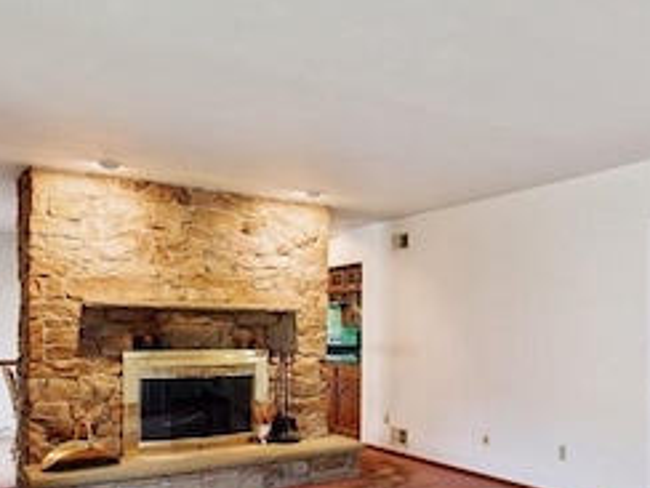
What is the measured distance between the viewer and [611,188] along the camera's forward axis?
4846 millimetres

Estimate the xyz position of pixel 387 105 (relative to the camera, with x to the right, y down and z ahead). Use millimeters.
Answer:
(342, -666, 3686)

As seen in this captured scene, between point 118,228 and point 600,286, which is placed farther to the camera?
point 118,228

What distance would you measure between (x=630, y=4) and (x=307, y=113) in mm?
1854

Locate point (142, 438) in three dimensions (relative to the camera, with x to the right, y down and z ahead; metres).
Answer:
(-1.33, 1.51, 5.78)

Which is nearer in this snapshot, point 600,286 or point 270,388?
point 600,286

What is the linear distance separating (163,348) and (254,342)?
2.41 feet

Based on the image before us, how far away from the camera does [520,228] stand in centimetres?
569

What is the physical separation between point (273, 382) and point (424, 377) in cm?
147

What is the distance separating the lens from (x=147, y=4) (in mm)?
2753

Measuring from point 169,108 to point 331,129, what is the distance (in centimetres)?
83

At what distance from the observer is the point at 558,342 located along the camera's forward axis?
5226 millimetres

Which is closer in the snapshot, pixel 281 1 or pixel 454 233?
pixel 281 1

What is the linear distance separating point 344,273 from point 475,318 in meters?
2.54

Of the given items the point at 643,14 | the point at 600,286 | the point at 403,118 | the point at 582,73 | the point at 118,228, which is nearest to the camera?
the point at 643,14

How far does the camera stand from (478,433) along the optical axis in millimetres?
6000

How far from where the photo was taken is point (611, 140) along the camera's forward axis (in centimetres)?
407

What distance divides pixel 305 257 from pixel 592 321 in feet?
8.41

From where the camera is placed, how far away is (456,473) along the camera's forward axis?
6.10m

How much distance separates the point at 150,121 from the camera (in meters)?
4.24

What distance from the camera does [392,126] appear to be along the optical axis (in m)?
4.04

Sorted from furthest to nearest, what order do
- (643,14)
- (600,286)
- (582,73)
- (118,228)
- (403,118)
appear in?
1. (118,228)
2. (600,286)
3. (403,118)
4. (582,73)
5. (643,14)

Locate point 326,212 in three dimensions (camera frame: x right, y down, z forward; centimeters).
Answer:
(7, -26, 662)
